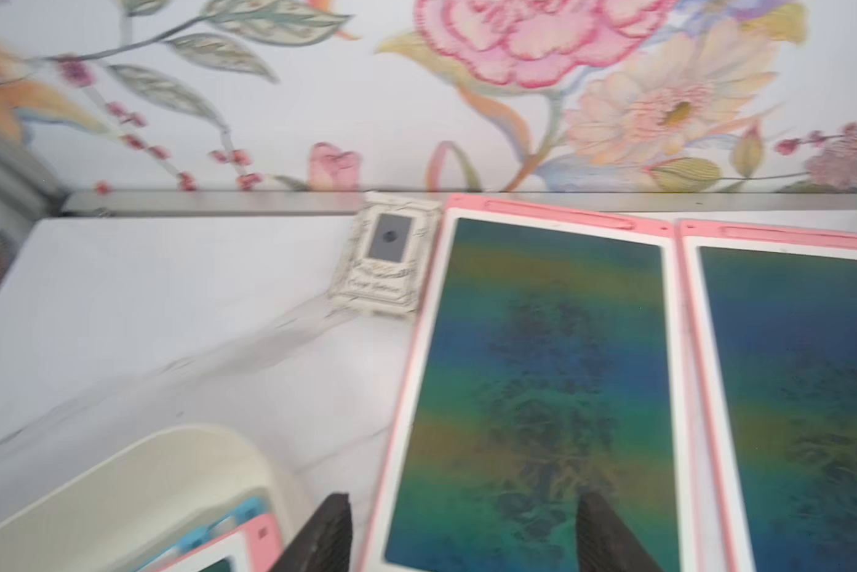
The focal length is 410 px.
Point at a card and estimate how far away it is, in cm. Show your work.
Location: (386, 263)
Edges: (369, 312), (397, 196)
Span in pixels = sqrt((397 - 369)**2 + (312 - 196)**2) = 119 px
Real span ~ 9.4 cm
Distance = focal length * real span / span in pixels = 410 * 9.4 / 119 = 32.4 cm
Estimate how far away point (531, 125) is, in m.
0.323
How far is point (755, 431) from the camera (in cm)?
26.4
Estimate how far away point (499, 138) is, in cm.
33.4
